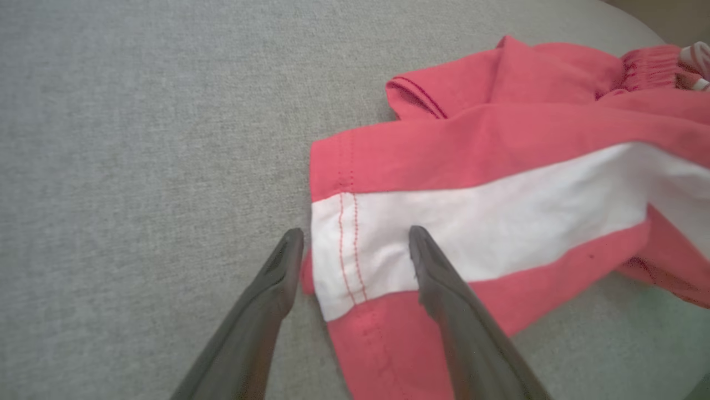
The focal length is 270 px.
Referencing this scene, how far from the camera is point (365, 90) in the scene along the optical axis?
0.152 meters

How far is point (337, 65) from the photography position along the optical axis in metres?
0.154

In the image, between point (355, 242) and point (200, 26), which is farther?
point (200, 26)

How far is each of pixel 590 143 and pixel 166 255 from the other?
0.166 metres

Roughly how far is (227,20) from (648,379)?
1.081 ft

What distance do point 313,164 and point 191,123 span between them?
60mm

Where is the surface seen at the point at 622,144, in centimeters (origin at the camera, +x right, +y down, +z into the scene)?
(10.3, -2.6, 9.9)

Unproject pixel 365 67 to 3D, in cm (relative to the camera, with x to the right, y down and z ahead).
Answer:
(0.6, -8.5, 15.9)

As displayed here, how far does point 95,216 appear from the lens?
9.7cm

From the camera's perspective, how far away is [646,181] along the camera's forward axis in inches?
3.96

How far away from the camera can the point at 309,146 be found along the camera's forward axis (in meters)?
0.130

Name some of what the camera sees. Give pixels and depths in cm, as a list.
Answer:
- garment (472, 166): 11.1 cm

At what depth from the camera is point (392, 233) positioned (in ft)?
0.345

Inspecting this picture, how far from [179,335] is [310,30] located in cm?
17.0

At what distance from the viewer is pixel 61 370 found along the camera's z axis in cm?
8.1

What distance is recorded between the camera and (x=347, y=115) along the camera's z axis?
14.3 centimetres
